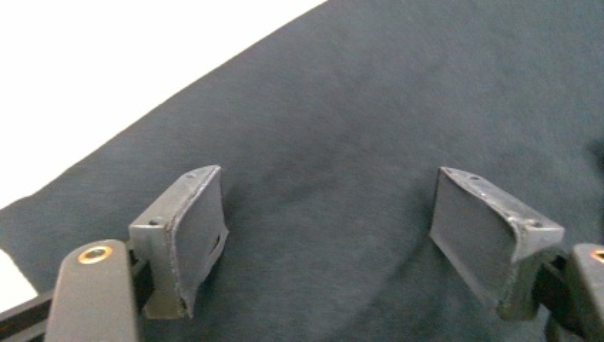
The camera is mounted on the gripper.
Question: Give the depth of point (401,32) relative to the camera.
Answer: Somewhere near 0.168 metres.

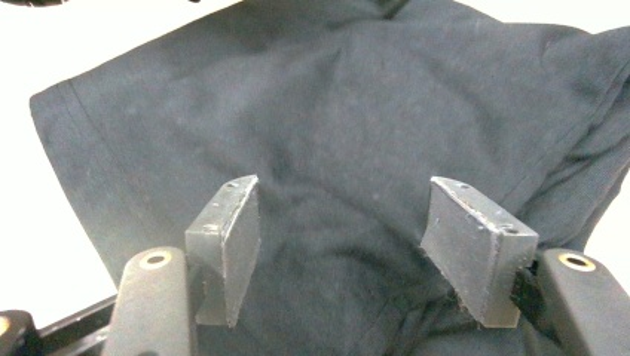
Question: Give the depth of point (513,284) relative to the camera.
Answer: Somewhere near 0.069 metres.

